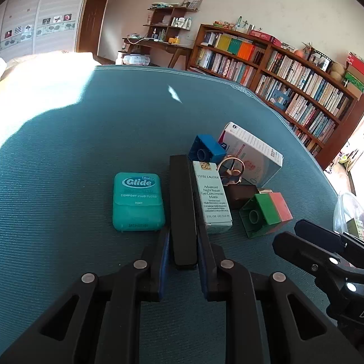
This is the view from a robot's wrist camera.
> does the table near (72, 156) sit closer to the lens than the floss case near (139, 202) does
no
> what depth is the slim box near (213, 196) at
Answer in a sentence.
From where the picture was taken, the slim box near (213, 196) is about 146 millimeters away.
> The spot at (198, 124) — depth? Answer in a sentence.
In camera coordinates, the spot at (198, 124) has a depth of 263 millimeters.
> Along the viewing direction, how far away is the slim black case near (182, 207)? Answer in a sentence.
From the lens, the slim black case near (182, 207) is about 129 millimeters away.
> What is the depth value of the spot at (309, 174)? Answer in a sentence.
The distance from the camera to the spot at (309, 174) is 280 millimeters.
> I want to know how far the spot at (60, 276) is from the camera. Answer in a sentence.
The camera is separated from the spot at (60, 276) by 89 millimeters.
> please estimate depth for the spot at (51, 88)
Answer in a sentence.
The depth of the spot at (51, 88) is 261 millimeters.
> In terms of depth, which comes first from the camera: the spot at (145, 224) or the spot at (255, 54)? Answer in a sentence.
Between the spot at (255, 54) and the spot at (145, 224), the nearer to the camera turns out to be the spot at (145, 224).
